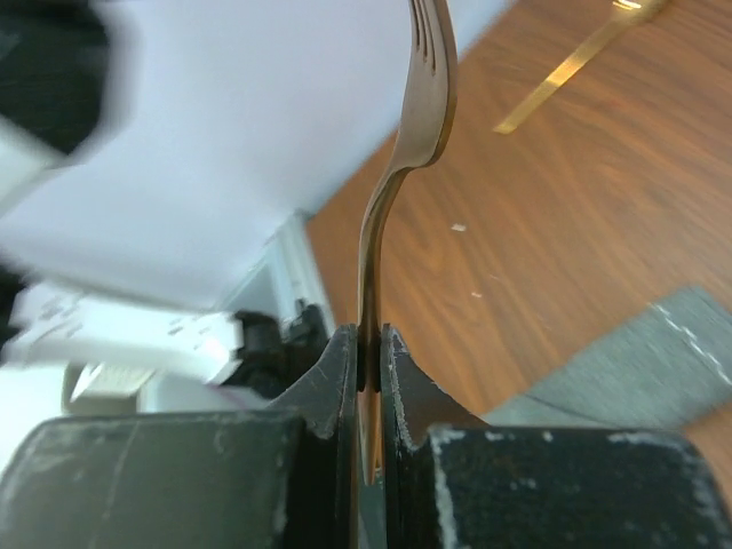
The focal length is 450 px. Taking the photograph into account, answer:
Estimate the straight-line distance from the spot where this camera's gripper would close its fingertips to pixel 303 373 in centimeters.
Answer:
42.2

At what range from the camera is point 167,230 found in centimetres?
71.0

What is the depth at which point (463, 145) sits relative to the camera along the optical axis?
551 millimetres

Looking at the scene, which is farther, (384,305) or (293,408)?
(384,305)

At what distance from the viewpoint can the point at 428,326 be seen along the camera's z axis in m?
0.506

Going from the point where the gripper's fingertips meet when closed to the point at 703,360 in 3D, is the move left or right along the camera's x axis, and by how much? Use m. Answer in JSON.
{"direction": "right", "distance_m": 0.218}

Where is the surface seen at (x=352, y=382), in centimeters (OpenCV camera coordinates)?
(-0.5, 2.2, 9.6)

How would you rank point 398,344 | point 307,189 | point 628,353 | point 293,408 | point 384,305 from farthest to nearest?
point 307,189, point 384,305, point 628,353, point 398,344, point 293,408

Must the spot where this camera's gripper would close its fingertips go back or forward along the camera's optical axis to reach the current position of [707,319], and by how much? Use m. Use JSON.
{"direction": "forward", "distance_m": 0.148}

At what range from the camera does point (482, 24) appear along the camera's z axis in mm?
592

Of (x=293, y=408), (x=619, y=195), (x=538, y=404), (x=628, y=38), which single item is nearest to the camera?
(x=293, y=408)

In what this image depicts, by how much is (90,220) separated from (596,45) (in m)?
0.692

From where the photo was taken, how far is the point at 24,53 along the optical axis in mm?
198

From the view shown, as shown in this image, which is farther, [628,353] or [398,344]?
[628,353]

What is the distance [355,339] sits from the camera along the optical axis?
0.128 meters

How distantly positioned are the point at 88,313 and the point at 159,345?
6.8 cm

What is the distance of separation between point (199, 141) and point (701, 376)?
616 millimetres

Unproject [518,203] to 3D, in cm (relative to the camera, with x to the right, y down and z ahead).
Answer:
(15.1, -8.3, 47.2)

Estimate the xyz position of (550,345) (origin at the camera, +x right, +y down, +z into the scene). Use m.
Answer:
(0.158, 0.058, 0.405)

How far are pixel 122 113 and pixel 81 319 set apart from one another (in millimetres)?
297

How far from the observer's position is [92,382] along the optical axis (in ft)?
2.881

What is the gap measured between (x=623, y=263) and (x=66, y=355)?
0.489m

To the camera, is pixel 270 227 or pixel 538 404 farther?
pixel 270 227

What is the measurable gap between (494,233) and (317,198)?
0.364 meters

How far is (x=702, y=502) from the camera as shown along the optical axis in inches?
1.19

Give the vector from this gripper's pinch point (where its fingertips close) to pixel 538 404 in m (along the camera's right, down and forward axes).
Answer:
(0.136, 0.083, 0.220)

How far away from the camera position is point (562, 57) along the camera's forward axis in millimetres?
487
